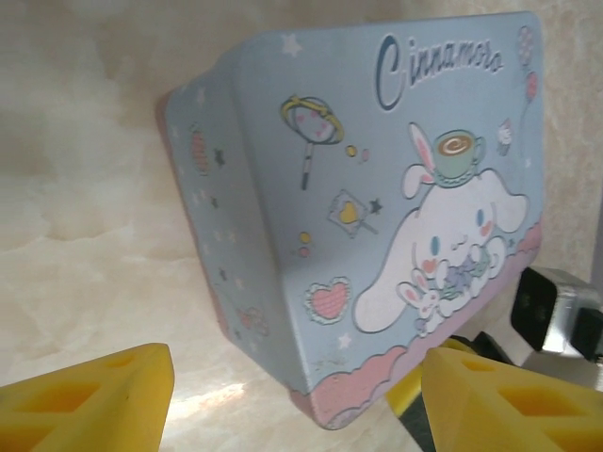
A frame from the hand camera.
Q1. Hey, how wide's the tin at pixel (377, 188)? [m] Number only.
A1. 0.126

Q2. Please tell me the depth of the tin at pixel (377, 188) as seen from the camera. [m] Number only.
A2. 0.122

